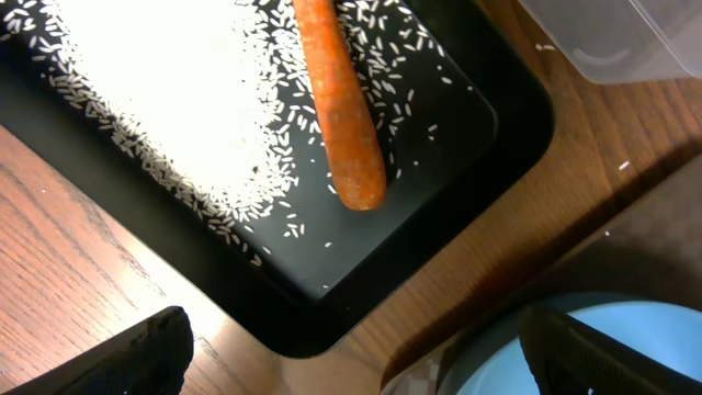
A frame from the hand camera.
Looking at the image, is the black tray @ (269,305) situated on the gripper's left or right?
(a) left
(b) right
a
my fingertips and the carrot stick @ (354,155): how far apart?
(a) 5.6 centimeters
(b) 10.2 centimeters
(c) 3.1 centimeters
b
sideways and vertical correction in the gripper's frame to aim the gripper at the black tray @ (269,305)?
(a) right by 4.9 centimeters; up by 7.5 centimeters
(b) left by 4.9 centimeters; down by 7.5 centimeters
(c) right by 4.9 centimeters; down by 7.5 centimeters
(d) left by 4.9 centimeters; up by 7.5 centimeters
b
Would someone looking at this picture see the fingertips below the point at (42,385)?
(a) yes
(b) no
b
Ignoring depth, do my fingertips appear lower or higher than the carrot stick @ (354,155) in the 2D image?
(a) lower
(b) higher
a
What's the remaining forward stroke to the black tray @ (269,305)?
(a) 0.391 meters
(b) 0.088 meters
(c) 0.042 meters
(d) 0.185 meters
b
